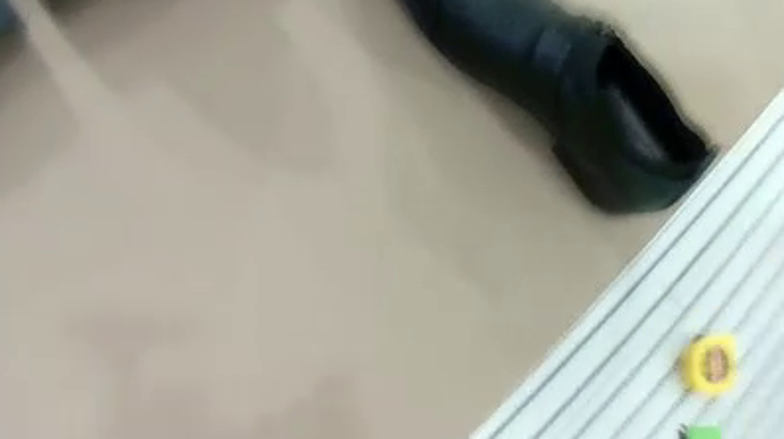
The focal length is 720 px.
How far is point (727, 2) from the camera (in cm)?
59.1
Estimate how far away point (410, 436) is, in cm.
44.2
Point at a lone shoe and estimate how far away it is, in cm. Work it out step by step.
Pixel: (538, 60)
Opposite edges: (496, 94), (579, 12)
Size in pixels = sqrt((579 - 496)**2 + (94 - 12)**2) = 117 px
Real size ~ 7.6 cm
Depth = focal length * real size / size in pixels = 720 * 7.6 / 117 = 46.8 cm
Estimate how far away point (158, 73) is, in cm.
39.9
